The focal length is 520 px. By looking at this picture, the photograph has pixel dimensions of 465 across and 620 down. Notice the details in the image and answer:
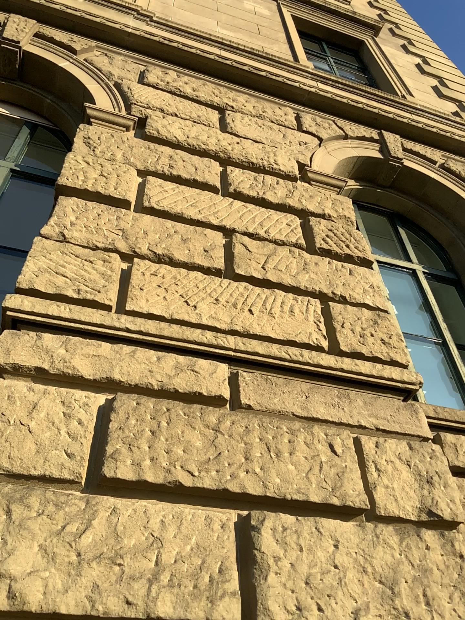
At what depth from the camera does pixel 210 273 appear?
3326mm

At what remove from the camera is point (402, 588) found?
7.21ft

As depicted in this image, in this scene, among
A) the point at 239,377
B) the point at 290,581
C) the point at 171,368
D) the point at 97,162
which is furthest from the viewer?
the point at 97,162

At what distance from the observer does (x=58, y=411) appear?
91.1 inches

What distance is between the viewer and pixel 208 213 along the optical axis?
12.5 feet

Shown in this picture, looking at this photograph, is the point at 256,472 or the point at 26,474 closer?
the point at 26,474

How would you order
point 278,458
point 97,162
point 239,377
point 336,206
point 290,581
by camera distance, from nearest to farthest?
point 290,581 < point 278,458 < point 239,377 < point 97,162 < point 336,206

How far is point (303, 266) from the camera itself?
370cm

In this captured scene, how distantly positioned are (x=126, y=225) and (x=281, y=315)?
3.88ft

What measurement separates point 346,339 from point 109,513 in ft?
6.01

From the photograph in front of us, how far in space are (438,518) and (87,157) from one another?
3.26 meters

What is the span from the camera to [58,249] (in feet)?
9.92

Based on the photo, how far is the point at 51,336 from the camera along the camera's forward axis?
2588mm

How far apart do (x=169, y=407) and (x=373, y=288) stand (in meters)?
1.94

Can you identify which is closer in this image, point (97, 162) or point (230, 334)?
point (230, 334)

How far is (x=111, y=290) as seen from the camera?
295 centimetres

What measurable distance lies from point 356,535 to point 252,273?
1742 mm

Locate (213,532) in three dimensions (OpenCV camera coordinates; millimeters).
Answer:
(-76, 952, 2143)

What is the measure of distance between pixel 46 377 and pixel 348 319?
1938 mm

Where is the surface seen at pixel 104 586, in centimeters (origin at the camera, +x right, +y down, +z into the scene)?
(-45, 101, 184)

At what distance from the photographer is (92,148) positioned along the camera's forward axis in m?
3.97

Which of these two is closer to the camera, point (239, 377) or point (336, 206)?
point (239, 377)

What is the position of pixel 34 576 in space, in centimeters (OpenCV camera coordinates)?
(-69, 95, 179)
